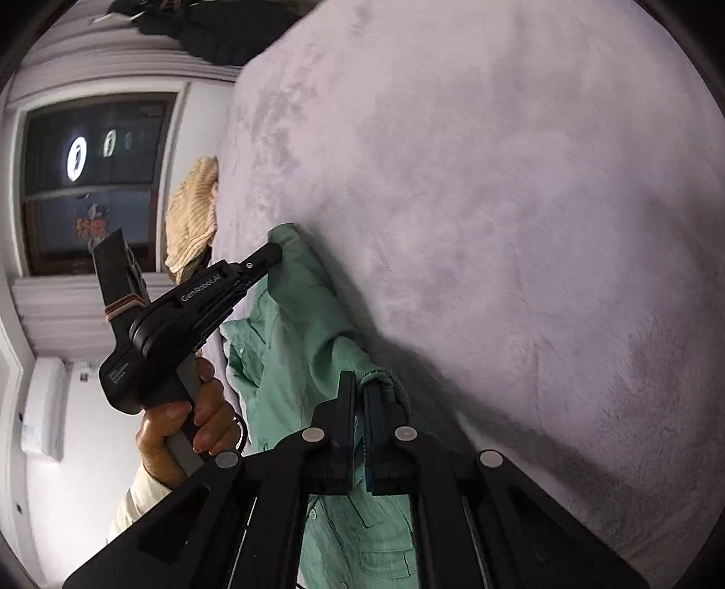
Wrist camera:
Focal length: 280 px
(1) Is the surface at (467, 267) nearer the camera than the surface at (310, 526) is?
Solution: yes
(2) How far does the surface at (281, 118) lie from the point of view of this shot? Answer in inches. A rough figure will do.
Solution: approx. 11in
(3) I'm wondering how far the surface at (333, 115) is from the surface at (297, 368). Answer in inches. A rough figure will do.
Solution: approx. 8in
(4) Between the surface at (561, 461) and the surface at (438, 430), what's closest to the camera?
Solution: the surface at (561, 461)
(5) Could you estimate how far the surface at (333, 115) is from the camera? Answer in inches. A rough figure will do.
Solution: approx. 6in
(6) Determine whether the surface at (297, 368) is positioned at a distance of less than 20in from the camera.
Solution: yes
